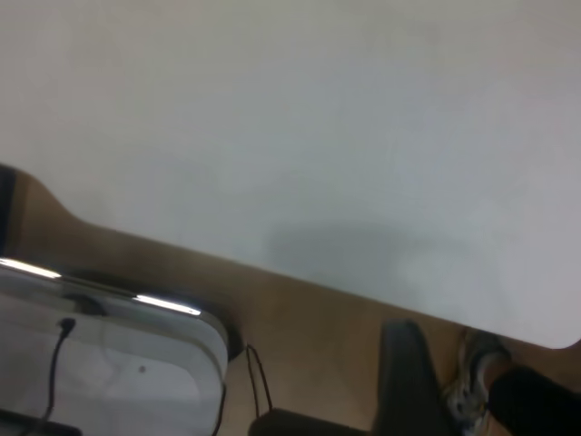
point column 254, row 242 depth (from camera) (cm): 42.1
point column 542, row 283 depth (cm): 43.6
point column 493, row 235 depth value (cm): 43.3
point column 288, row 170 observed depth (cm): 42.3
point column 123, row 100 depth (from camera) (cm): 41.5
est. distance point column 254, row 242 to point column 542, row 283 (cm): 22.8
measured depth of point column 212, row 215 (cm): 41.9
depth of point column 266, row 229 (cm): 42.2
